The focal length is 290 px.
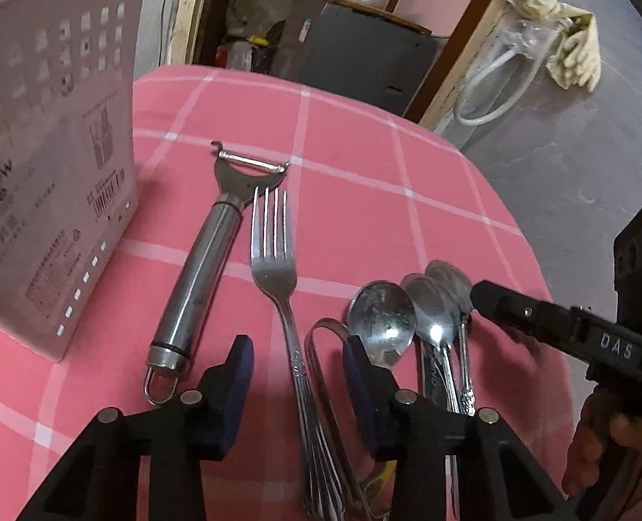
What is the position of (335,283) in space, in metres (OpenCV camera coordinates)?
(0.008, 0.013, 0.164)

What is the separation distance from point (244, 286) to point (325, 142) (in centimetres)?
15.5

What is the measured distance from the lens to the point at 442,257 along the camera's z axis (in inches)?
8.30

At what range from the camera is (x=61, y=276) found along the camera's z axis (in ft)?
0.262

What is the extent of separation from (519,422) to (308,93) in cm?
35.2

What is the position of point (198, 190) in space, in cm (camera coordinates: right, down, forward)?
(-7.7, -4.5, 16.7)

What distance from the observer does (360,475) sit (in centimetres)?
10.2

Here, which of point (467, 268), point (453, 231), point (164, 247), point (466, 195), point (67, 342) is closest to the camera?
point (67, 342)

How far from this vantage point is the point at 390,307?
0.146m

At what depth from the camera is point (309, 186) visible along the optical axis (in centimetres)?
20.3

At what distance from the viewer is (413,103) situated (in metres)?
0.794

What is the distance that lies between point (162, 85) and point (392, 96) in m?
1.044

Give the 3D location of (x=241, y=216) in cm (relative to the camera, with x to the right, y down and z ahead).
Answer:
(-4.7, -2.6, 16.5)

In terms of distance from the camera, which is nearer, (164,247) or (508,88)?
(164,247)

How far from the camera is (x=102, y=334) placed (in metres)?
0.100

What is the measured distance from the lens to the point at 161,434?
0.055 m

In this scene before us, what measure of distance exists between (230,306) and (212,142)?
0.415 ft

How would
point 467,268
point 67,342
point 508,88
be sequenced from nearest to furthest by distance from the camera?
1. point 67,342
2. point 467,268
3. point 508,88

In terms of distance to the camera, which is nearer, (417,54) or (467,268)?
(467,268)

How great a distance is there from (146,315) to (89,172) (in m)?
0.070

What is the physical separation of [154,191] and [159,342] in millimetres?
103

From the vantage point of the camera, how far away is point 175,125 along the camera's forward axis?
0.630 ft

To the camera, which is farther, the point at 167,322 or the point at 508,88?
the point at 508,88
